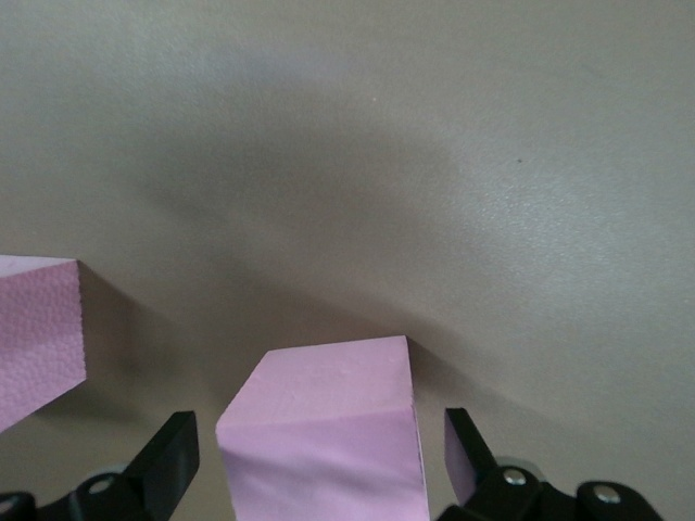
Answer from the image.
Query: Determine whether the block at pixel x=326, y=429 is positioned farther from the camera than point x=263, y=258. Answer yes or no.
Result: no
Query: I'd like the distance from the camera to point x=639, y=334. Report lengths in centimetres. A rough figure will do.
Result: roughly 17 cm
Query: quick q: point x=624, y=64 under 10 cm from the cam? Answer yes or no.
Result: no
Query: Estimate how far from the lens point x=621, y=116 is. Report lengths in centimetres. A rough figure will do.
Result: roughly 15 cm
Query: I need the actual distance from point x=263, y=258 to the block at pixel x=326, y=429, not the on-screen one. Report lengths in centimetres. A rough figure will do.
Result: roughly 8 cm
Query: Point x=462, y=480 is less than 8 cm from camera, true? Answer yes or no.
Result: no
Query: Tell me the depth offset from point x=186, y=468 to point x=85, y=81. Report lengths in centimetres. A rough figure will do.
Result: roughly 3 cm
